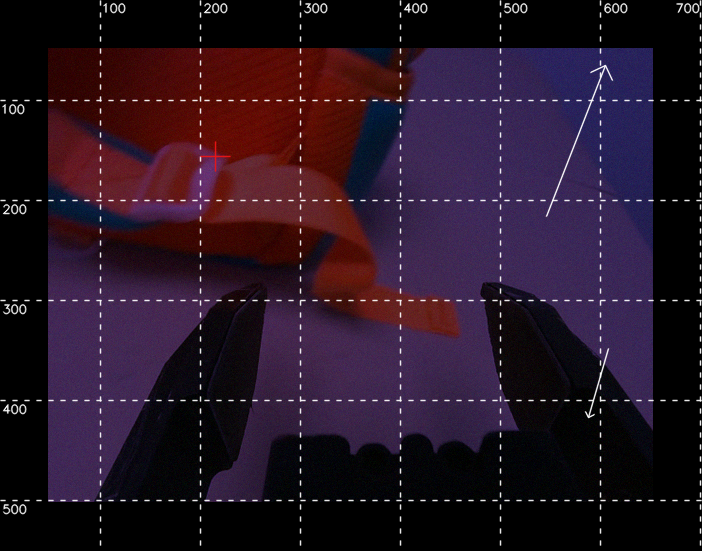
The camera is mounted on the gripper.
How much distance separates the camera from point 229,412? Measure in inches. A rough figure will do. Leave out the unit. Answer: 3
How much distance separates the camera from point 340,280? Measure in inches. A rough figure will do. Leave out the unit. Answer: 6
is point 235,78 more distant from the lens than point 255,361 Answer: yep
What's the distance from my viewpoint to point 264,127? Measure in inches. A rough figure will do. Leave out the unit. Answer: 6
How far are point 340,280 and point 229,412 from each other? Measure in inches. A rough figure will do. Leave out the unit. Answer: 3
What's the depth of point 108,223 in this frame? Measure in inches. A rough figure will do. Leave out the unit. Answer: 6
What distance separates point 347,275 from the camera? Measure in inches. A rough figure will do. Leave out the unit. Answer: 6
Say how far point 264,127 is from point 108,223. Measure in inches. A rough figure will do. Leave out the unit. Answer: 3
